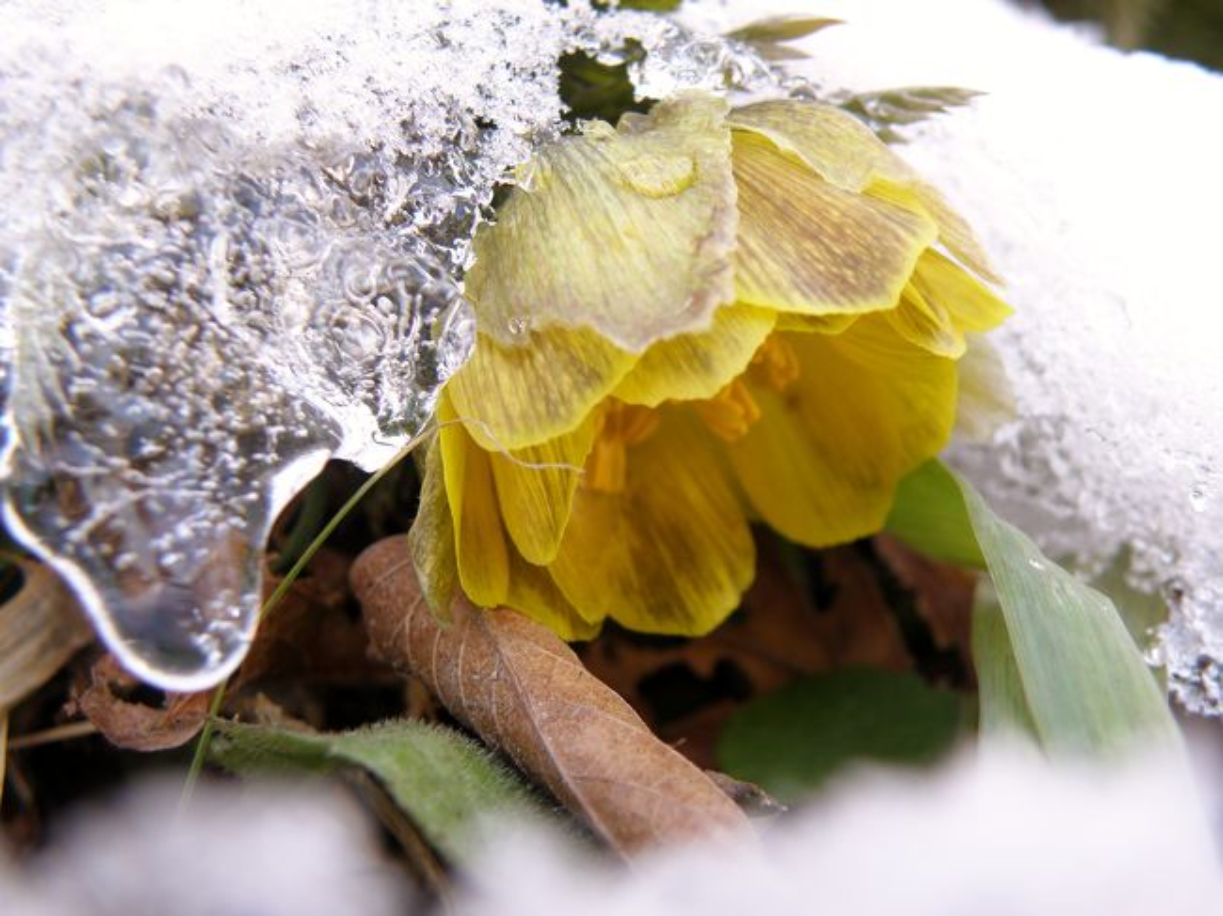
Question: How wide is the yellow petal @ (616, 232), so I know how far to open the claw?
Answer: around 1.7 cm

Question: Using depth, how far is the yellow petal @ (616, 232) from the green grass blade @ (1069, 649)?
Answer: around 3.5 cm

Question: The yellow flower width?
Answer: around 3.8 cm

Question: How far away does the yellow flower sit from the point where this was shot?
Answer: around 11.0 cm

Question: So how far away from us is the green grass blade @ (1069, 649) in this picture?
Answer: around 10.7 cm

